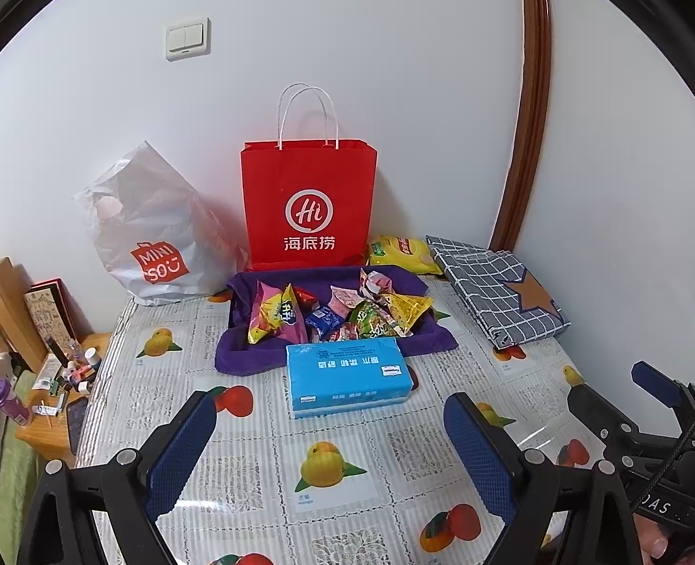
Please report the distance between the lens and the white Miniso bag located at (153, 234). Use a full sentence.
Answer:
The white Miniso bag located at (153, 234) lies at roughly 39.7 centimeters from the camera.
Does the folded grey checked cloth located at (498, 292) fall at a range of less than 30 centimeters from the camera? True or false?
Answer:
false
distance the table located at (249, 464) and the red paper bag located at (309, 206)
Use a full sentence.
Answer:
The 3D distance between the table located at (249, 464) and the red paper bag located at (309, 206) comes to 41.8 centimeters.
which one is more distant the purple cloth located at (244, 359) or the yellow chip bag located at (400, 254)
Use a full sentence.
Answer:
Of the purple cloth located at (244, 359) and the yellow chip bag located at (400, 254), the camera is farther from the yellow chip bag.
What's the camera's distance to the spot at (297, 261)? Use a full sentence.
Answer:
In camera coordinates, the spot at (297, 261) has a depth of 56.9 centimeters.
Between the folded grey checked cloth located at (498, 292) and the purple cloth located at (244, 359), how far is it? Use a full sentence.
Answer:
The purple cloth located at (244, 359) and the folded grey checked cloth located at (498, 292) are 54.4 centimeters apart.
